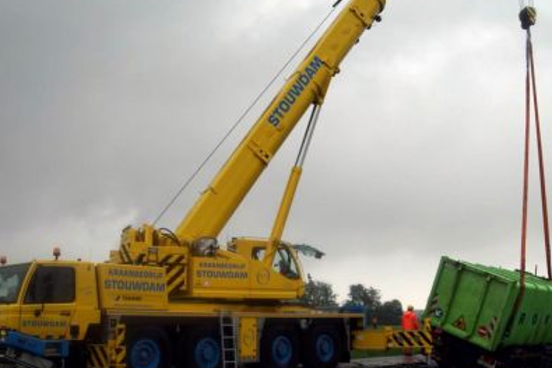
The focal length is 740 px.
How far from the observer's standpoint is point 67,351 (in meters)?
12.5

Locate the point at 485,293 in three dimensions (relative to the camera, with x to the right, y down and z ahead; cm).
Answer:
(481, 250, 1673)

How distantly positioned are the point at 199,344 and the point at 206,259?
65.6 inches

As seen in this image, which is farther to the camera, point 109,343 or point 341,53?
point 341,53

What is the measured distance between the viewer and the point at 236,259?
15449mm

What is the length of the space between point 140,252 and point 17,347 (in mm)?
3130

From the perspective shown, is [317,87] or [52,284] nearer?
[52,284]

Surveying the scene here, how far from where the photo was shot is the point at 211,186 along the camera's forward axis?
1556 centimetres

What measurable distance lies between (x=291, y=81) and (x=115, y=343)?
7.02 m

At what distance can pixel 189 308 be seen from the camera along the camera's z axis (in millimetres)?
14669

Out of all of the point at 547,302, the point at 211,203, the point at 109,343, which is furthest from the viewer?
the point at 547,302

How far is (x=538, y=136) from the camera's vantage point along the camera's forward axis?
56.8 ft

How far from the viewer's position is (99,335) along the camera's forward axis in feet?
42.6

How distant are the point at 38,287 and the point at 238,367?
4.50 meters

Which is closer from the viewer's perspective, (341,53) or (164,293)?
(164,293)

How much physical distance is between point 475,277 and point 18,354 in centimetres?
1009

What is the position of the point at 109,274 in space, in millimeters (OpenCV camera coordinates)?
(-2926, 1605, 13269)

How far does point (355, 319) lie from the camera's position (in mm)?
18289

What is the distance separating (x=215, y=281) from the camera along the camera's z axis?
14998 millimetres

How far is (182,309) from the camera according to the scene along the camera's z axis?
47.5 feet

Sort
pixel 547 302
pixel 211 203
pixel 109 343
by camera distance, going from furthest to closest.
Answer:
pixel 547 302, pixel 211 203, pixel 109 343

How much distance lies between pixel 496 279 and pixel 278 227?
16.8 ft

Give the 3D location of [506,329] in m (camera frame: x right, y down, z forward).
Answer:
(5.24, 3.30, 16.52)
